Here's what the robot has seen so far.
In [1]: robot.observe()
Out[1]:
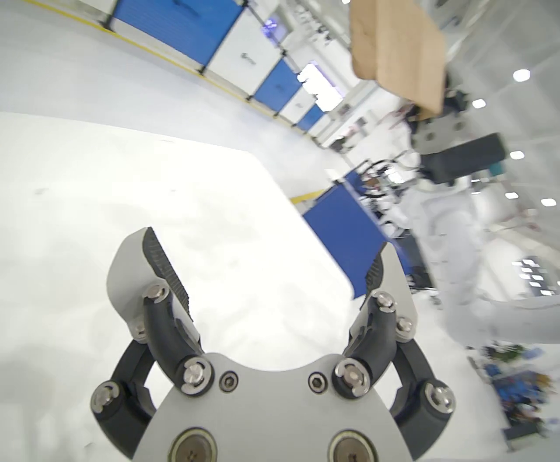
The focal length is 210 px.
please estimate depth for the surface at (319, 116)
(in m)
5.99
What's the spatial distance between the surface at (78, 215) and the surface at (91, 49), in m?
2.35
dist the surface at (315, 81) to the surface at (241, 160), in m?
6.54
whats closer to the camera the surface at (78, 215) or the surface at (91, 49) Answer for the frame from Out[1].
surface at (78, 215)
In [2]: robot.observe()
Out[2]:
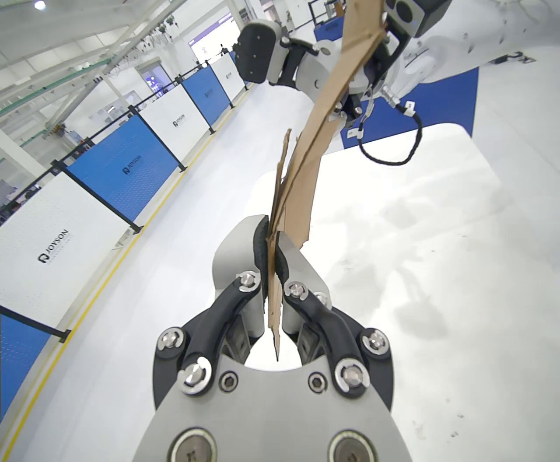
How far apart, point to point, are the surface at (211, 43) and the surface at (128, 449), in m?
7.41
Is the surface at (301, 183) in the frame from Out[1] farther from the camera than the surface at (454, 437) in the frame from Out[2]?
yes
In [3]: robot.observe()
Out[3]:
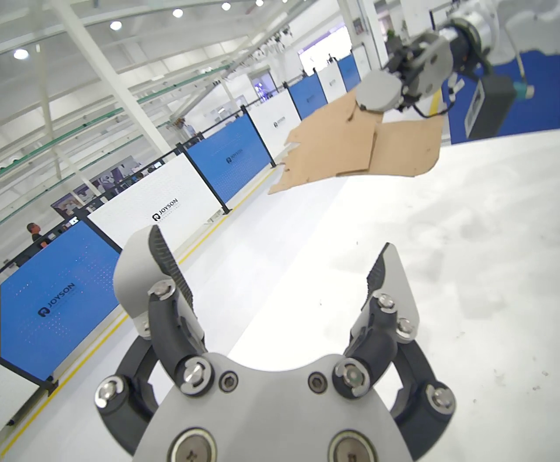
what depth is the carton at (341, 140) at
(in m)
0.28
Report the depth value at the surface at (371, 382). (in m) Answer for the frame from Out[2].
0.06
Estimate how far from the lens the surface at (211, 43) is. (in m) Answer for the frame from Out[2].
5.11
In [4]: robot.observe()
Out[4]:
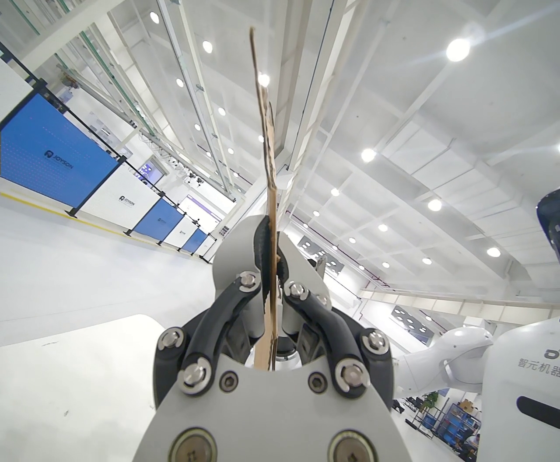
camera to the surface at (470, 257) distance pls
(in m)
3.73
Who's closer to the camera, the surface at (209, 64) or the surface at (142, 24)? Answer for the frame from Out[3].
surface at (142, 24)
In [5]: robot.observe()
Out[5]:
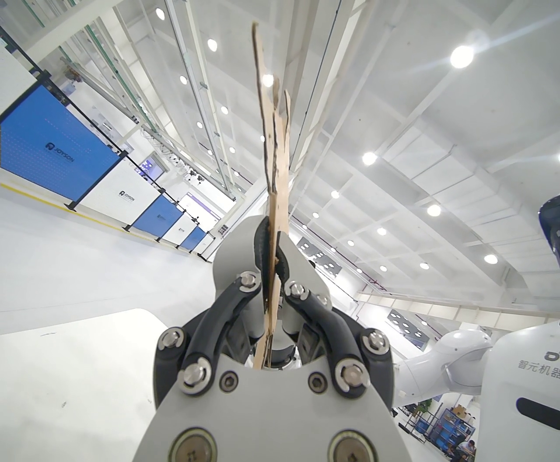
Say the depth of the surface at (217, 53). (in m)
3.76
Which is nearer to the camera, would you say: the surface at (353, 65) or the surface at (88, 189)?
surface at (353, 65)
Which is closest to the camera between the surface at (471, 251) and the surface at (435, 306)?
surface at (471, 251)
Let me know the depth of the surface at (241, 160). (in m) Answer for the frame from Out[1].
0.65
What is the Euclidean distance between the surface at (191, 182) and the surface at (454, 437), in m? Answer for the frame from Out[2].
3.40
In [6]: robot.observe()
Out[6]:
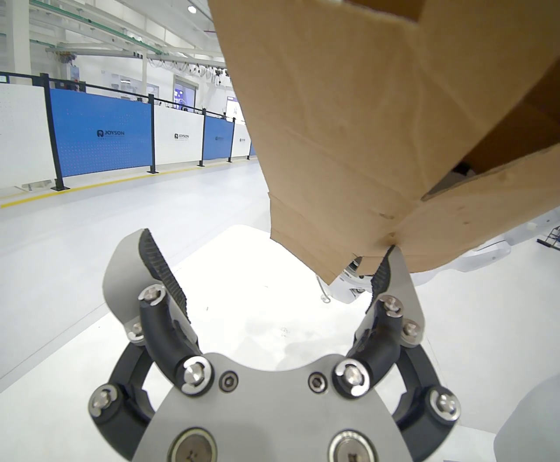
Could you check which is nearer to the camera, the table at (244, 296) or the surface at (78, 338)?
surface at (78, 338)
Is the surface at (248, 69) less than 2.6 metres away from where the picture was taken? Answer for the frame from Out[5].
no
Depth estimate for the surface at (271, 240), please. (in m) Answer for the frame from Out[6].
0.76
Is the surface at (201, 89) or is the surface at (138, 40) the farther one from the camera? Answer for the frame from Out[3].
surface at (201, 89)
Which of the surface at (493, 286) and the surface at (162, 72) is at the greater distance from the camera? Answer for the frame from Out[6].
surface at (162, 72)
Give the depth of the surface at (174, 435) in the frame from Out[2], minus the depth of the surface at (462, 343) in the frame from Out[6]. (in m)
-1.45
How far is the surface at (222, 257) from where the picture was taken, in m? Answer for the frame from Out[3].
2.24
